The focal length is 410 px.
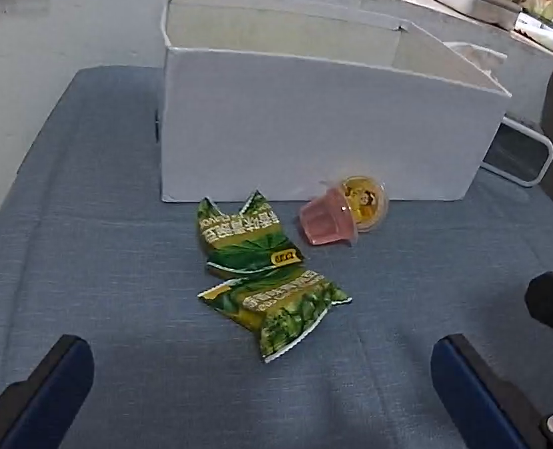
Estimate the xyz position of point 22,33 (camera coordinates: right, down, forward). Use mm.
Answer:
(-382, -288, 483)

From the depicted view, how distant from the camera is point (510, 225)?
0.37 metres

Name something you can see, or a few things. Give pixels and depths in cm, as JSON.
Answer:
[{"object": "pale wall", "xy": [7, 25], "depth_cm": 46.6}, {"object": "table", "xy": [153, 425], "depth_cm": 17.9}]

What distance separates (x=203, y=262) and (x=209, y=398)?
0.10 m

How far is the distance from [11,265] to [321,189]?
0.24m

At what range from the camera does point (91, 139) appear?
1.130 ft

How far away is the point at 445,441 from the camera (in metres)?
0.20

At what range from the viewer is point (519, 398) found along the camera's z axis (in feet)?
0.24

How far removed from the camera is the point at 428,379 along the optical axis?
0.23m

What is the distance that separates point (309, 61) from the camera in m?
0.25

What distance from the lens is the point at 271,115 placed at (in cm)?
26.9

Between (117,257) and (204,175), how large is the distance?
0.09m

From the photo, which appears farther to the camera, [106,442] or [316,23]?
[316,23]

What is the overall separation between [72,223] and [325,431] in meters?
0.21

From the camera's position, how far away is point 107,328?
0.21 metres

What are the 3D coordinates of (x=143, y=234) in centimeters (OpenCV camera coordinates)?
(-9.1, 0.7, 27.2)

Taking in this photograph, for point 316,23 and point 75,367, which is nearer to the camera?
point 75,367

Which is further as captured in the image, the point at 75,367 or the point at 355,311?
the point at 355,311
